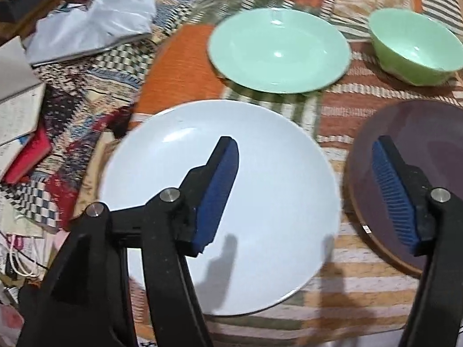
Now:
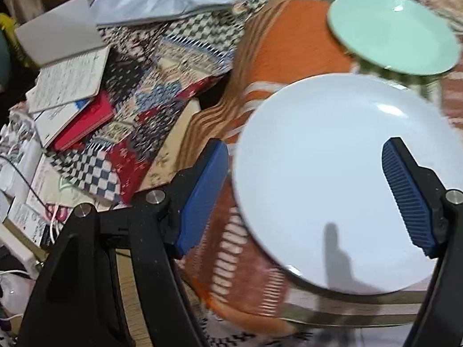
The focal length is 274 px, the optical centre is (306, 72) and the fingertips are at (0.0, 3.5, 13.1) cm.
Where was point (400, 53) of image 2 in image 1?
[278, 71]
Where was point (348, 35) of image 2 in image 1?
[224, 59]
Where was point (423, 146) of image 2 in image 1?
[281, 170]
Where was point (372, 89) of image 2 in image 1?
[236, 113]
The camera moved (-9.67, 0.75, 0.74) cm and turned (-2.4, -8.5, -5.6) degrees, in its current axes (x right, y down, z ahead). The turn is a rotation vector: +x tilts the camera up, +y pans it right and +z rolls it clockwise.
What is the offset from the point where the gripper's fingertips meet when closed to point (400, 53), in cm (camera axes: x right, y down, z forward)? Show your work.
Match in image 1: (278, 71)
Lens distortion: small
With the camera's turn undone = (278, 71) rotated by (2.4, 8.5, 5.6) degrees = (319, 59)
Shift in x = 319 - 400 = -81 px
Pixels from centre = 319 - 306 = 13 px
Depth = (focal length * move right - pixels from centre * move ahead) / shift = (274 * (-9.67) - 13 * 0.74) / (-81) = (-2649.58 - 9.62) / (-81) = -2659.2 / (-81) = 32.8 cm
Right of the camera ≈ 11.8 cm
Down from the camera ≈ -2.4 cm
Offset = (right, down, depth) - fingertips = (11.8, -2.4, 32.8) - (0.0, 3.5, 13.1) = (11.8, -5.9, 19.7) cm
If I closed now, would that point be between the fingertips? no
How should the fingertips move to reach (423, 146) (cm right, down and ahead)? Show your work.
Match in image 1: (281, 170)
Lens distortion: too large to triangulate
Estimated depth ≈ 22.0 cm
Right of the camera ≈ 10.3 cm
Down from the camera ≈ 6.5 cm
Offset = (right, down, depth) - fingertips = (10.3, 6.5, 22.0) - (0.0, 3.5, 13.1) = (10.3, 3.0, 8.9) cm
If I closed now, would that point be between the fingertips? no
